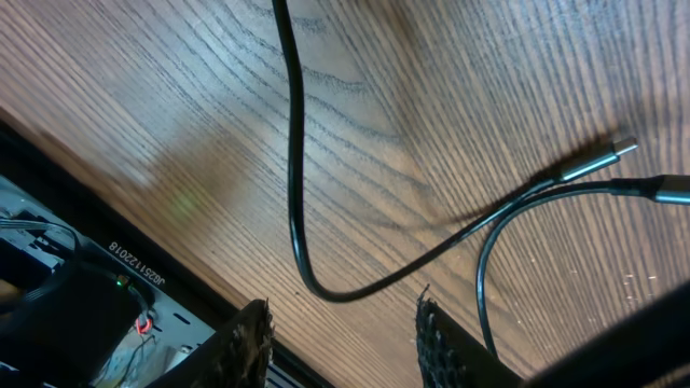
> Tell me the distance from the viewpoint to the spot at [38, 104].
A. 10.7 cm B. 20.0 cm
B
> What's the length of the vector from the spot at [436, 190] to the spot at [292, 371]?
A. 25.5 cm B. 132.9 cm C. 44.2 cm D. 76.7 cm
A
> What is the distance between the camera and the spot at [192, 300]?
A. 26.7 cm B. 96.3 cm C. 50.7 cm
A
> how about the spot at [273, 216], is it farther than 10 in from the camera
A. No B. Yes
A
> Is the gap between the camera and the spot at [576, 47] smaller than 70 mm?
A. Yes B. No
B
